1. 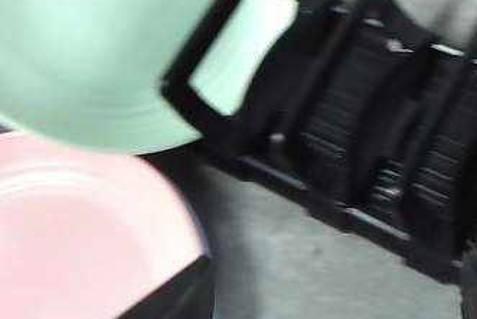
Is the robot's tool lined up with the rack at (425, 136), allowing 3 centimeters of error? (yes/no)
No
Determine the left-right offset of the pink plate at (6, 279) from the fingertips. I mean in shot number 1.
17.5 centimeters to the left or so.
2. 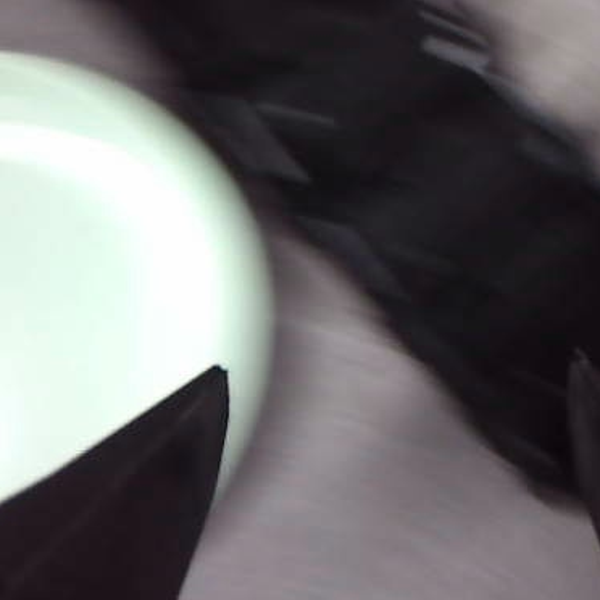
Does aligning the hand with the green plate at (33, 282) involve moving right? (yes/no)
No
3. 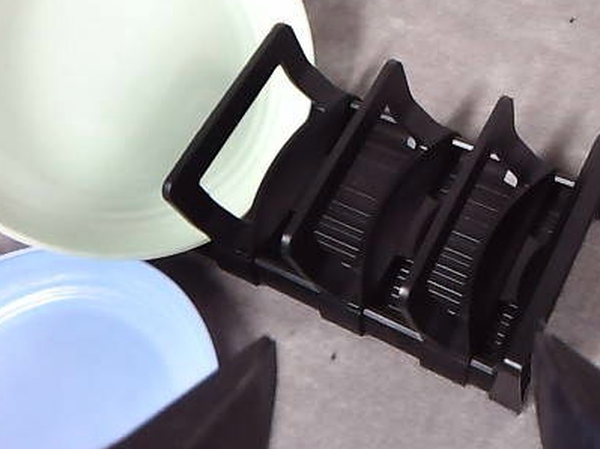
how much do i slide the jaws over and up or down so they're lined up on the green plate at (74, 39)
Slide 15.7 centimeters to the left and 2.3 centimeters up.
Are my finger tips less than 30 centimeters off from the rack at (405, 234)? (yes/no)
Yes
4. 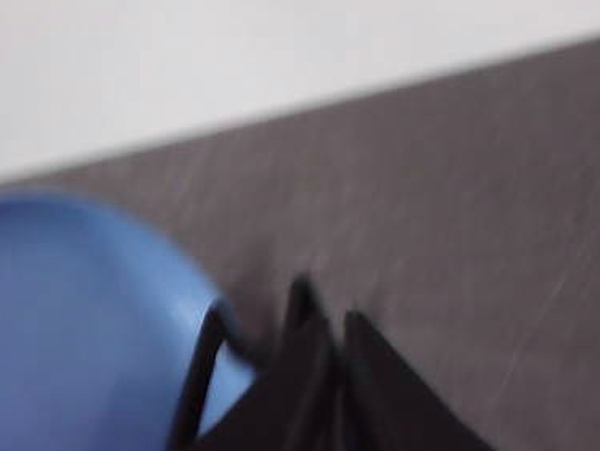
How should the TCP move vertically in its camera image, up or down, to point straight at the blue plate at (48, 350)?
Needs to go down.
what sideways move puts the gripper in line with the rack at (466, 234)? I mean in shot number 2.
Around 2.7 centimeters to the right.
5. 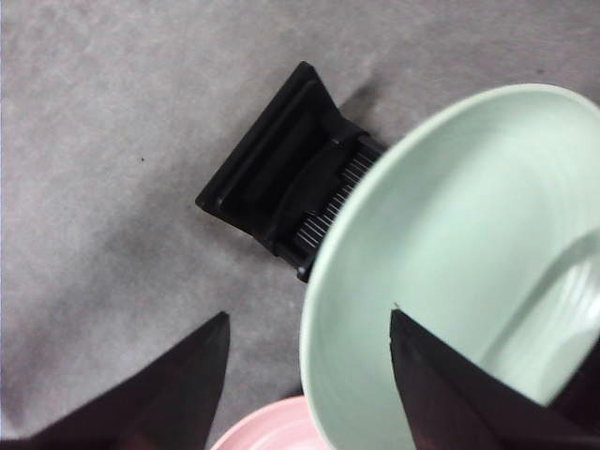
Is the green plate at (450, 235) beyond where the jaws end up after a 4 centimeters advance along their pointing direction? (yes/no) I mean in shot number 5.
Yes
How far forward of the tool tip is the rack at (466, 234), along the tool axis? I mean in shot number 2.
About 16.5 centimeters.
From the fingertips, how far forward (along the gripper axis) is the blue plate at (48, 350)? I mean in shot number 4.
The blue plate at (48, 350) is 20.2 centimeters ahead.
